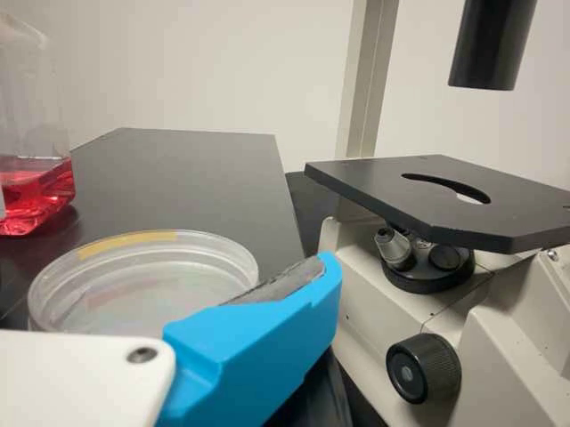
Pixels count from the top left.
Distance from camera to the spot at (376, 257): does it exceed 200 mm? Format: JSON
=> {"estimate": true}
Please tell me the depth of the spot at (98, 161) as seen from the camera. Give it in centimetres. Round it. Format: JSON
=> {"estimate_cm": 42}
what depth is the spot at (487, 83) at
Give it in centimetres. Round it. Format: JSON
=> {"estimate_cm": 28}
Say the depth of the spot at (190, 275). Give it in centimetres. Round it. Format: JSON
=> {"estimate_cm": 20}
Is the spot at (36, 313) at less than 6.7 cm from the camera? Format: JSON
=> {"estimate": false}
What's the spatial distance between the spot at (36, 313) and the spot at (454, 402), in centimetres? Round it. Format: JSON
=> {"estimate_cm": 26}
